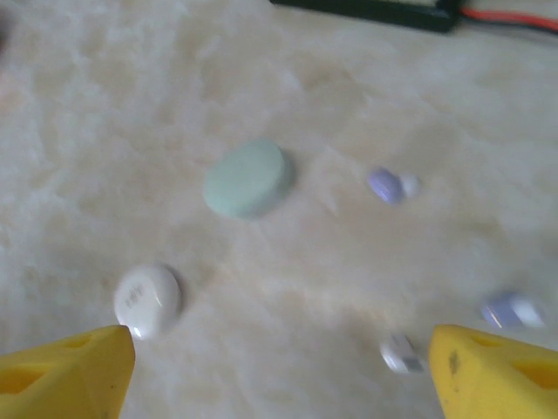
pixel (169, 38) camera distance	0.31 m
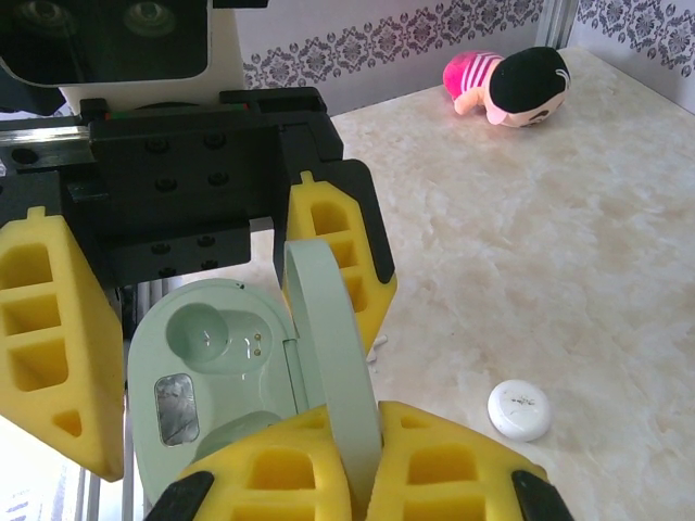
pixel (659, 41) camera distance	0.59 m
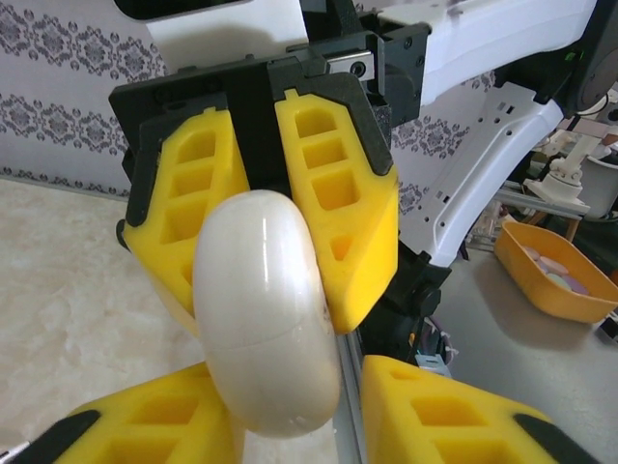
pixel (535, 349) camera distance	0.58 m
